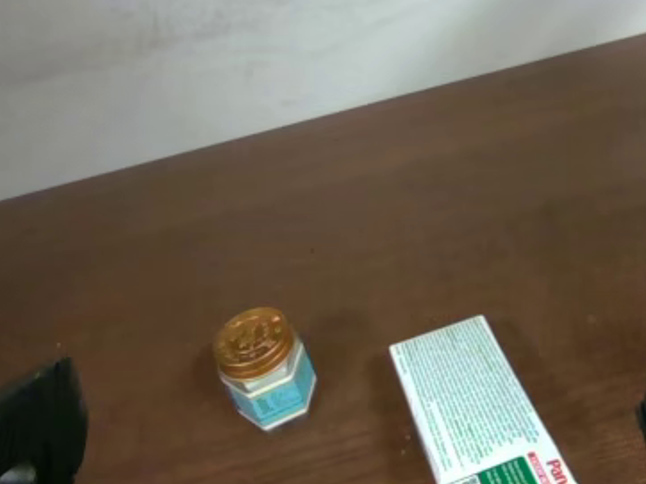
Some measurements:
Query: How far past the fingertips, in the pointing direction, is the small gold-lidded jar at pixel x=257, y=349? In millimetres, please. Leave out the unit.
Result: 144
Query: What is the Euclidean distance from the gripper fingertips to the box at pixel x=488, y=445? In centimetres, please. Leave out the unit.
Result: 15.8
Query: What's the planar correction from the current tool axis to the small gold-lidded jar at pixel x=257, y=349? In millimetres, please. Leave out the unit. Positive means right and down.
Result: (-53, 124)
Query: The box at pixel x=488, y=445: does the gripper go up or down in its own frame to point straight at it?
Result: down
